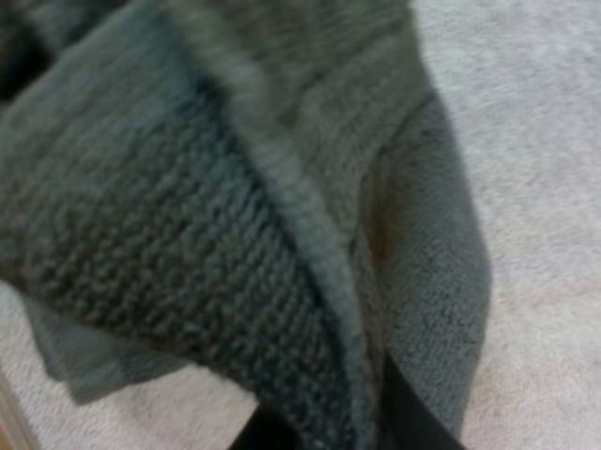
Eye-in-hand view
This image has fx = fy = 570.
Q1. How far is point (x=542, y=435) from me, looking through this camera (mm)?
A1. 317

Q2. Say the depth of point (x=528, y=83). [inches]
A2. 9.7

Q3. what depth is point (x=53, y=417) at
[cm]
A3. 27.7

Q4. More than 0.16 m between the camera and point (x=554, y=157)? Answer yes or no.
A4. Yes

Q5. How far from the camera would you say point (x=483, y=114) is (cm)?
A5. 24.8

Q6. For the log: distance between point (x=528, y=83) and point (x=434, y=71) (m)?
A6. 0.045

